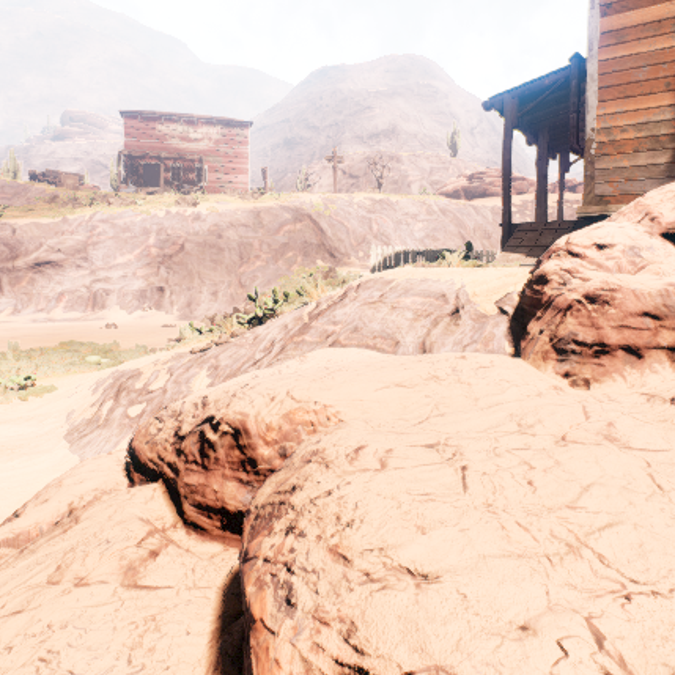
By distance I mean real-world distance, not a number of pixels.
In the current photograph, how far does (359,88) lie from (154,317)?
64.6 metres

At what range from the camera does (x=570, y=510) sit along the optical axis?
5.36 ft

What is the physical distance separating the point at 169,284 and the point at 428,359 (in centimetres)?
2184

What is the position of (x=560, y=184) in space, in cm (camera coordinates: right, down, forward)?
(703, -486, 1539)

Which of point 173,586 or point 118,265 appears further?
point 118,265

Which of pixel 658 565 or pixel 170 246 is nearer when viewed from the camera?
pixel 658 565

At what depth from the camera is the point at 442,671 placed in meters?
1.11

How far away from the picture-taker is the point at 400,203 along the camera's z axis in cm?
2971

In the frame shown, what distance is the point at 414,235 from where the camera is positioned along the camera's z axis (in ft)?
90.3

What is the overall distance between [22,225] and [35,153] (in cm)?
5579

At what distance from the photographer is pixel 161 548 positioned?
266 centimetres

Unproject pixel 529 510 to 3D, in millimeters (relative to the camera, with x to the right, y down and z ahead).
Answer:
(599, 528, 1640)

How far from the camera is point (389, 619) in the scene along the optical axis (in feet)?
4.10

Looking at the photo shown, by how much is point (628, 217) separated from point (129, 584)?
454 centimetres

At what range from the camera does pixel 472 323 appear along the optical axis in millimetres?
4655

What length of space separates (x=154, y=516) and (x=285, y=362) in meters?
2.31

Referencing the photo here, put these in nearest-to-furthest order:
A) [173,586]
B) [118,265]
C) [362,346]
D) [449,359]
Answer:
1. [173,586]
2. [449,359]
3. [362,346]
4. [118,265]

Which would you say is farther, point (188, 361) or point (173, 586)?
point (188, 361)

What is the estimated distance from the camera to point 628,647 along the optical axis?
1.13 meters

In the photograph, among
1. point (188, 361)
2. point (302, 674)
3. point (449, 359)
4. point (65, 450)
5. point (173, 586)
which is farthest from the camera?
point (188, 361)

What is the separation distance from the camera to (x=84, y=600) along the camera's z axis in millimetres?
2258

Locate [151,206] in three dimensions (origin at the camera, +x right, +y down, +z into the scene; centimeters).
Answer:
(-1013, -724, 2684)

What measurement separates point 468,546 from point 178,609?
4.75ft
